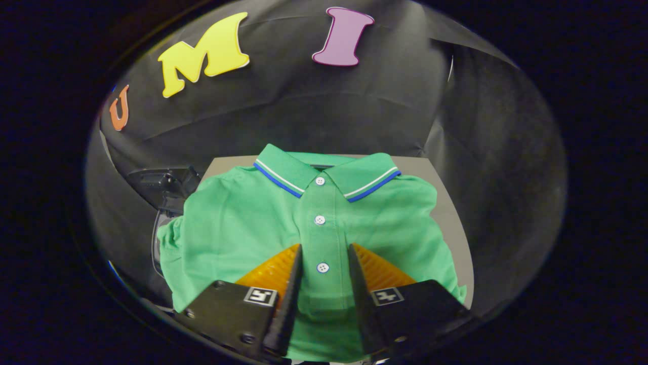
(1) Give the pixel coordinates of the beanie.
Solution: I don't see any beanie in this image.
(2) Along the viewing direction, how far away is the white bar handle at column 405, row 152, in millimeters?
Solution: The camera can't see the white bar handle from here.
(3) Distance of the surface at column 450, row 184 from the lens, in millimeters?
Solution: About 440 mm.
